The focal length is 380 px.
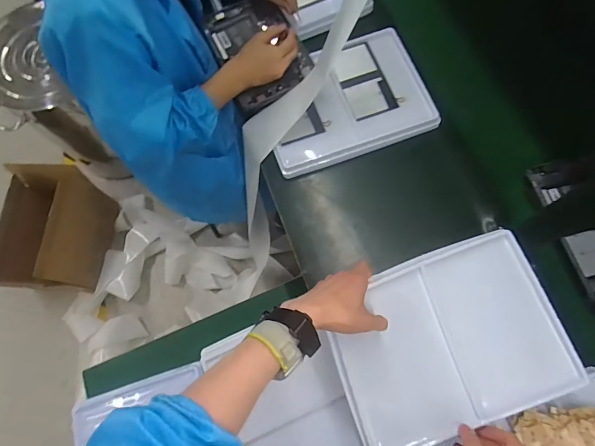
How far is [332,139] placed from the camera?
753 millimetres

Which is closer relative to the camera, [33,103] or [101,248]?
[33,103]

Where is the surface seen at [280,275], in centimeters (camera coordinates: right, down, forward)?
(-6.2, 19.7, 143.8)

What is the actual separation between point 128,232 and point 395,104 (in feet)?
3.627

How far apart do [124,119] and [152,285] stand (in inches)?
36.86

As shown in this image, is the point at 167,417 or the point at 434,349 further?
the point at 434,349

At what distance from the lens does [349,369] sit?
518mm

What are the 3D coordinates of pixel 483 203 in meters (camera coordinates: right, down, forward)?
(0.351, -0.037, 0.710)

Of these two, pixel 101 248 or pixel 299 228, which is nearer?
pixel 299 228

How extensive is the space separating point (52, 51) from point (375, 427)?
2.264 feet

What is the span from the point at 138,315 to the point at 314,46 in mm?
1116

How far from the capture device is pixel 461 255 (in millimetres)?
568

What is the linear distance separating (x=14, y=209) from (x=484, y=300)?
57.13 inches

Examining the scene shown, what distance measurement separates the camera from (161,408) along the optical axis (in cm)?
33.1

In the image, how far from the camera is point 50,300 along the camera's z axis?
163.0 centimetres

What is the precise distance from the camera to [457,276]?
1.853 ft

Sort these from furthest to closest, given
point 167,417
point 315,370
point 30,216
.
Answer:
point 30,216 → point 315,370 → point 167,417

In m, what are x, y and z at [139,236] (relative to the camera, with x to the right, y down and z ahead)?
(-0.587, 0.050, 1.458)

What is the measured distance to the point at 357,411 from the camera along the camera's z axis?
515mm

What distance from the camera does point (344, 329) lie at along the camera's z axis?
17.82 inches

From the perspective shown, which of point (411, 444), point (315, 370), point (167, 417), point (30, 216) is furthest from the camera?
point (30, 216)

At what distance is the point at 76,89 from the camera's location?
61.4cm

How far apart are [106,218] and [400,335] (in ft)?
4.064
